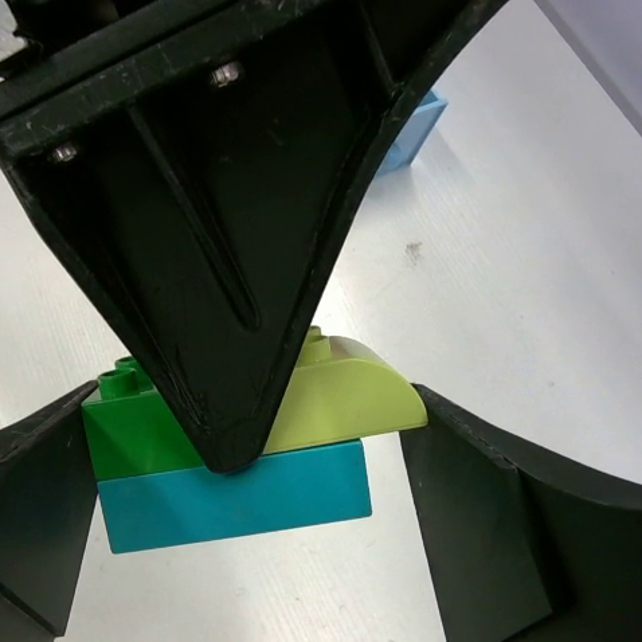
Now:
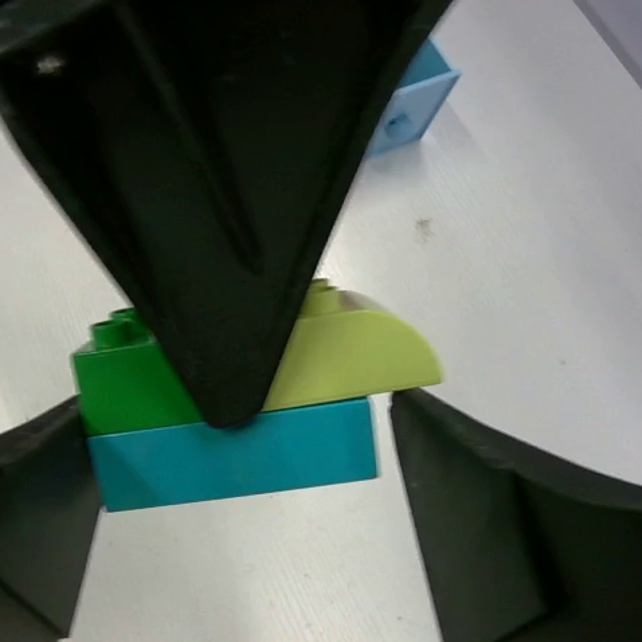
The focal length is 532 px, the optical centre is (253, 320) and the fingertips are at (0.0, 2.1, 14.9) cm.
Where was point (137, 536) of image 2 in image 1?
[129, 560]
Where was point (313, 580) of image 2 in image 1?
[304, 604]
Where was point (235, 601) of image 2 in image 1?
[227, 625]
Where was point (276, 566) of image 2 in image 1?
[267, 589]
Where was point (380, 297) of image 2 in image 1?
[371, 324]
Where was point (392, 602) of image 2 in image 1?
[384, 625]
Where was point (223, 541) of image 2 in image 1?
[216, 566]
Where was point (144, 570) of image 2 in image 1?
[136, 594]
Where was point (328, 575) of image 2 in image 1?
[319, 597]
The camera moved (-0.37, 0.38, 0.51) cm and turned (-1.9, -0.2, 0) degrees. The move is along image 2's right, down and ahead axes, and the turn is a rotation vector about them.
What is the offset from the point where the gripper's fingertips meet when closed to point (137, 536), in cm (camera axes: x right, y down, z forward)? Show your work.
Match in image 1: (129, 560)
Lens distortion: small
With the camera's turn undone = (129, 560) rotated by (1.9, 0.2, 0) degrees = (133, 539)
Disparity in x = 133 - 137 = -4 px, too small to triangulate
Estimated depth ≈ 32.5 cm
Right of the camera = (x - centre x) · depth / focal length = (137 - 253) · 32.5 / 532 = -7.1 cm
Down from the camera = (y - centre y) · depth / focal length = (536 - 320) · 32.5 / 532 = 13.2 cm
From the fingertips = (right, down, depth) - fingertips = (-7.1, 13.2, 32.5) - (0.0, 2.1, 14.9) = (-7.1, 11.1, 17.6) cm
Between the fingers? no
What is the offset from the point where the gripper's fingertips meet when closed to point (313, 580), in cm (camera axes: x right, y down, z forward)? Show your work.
Match in image 1: (304, 604)
Lens distortion: small
With the camera's turn undone = (304, 604) rotated by (1.9, 0.2, 0) degrees = (305, 582)
Disparity in x = 305 - 313 = -8 px, too small to triangulate
Estimated depth ≈ 32.4 cm
Right of the camera ≈ 3.7 cm
Down from the camera ≈ 16.0 cm
From the fingertips = (right, down, depth) - fingertips = (3.7, 16.0, 32.4) - (0.0, 2.1, 14.9) = (3.7, 13.9, 17.5) cm
Between the fingers? no
